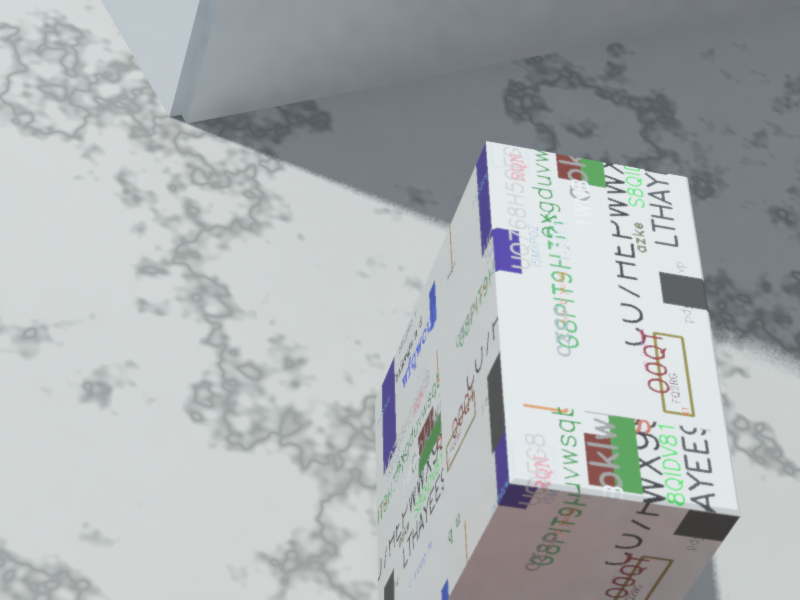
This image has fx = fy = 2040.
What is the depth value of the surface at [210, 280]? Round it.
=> ~53 cm.
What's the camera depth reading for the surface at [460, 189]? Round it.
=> ~58 cm.
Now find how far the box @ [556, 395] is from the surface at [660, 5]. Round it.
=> ~26 cm.
